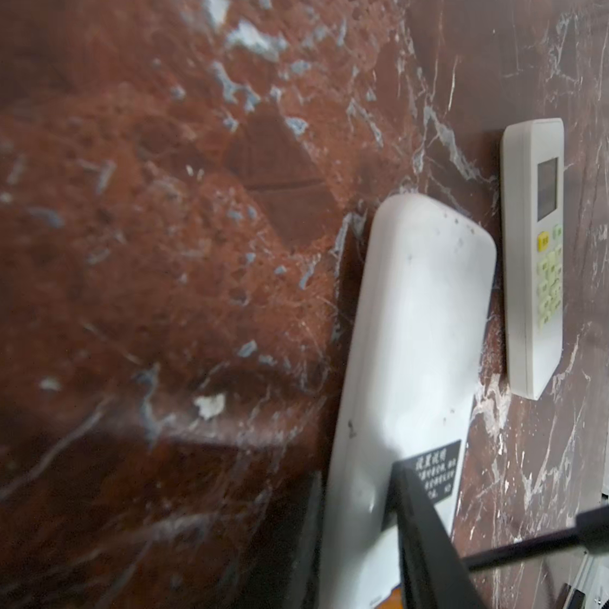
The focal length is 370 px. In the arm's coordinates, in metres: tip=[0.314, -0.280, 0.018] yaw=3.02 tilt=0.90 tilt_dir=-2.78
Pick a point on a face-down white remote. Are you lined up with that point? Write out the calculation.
Face-down white remote: pixel (408, 319)
Going straight down, the gripper lands at: (355, 493)
Error right in the picture ≈ 0.013 m
Error up in the picture ≈ 0.042 m
Picture right, in the arm's axes = (cos(yaw), sin(yaw)) = (cos(3.02), sin(3.02)) = (-0.993, 0.121)
Picture up, in the arm's axes = (-sin(yaw), cos(yaw)) = (-0.121, -0.993)
Move = error right × picture right + error up × picture up = 0.013 × (-0.993, 0.121) + 0.042 × (-0.121, -0.993) = (-0.018, -0.040) m
New position = tip + move = (0.314, -0.280) + (-0.018, -0.040) = (0.296, -0.320) m
Length of the move = √((-0.018)² + (-0.040)²) = 0.044 m
Lined up (within 0.02 m)? 0.044 ≥ 0.02, so no
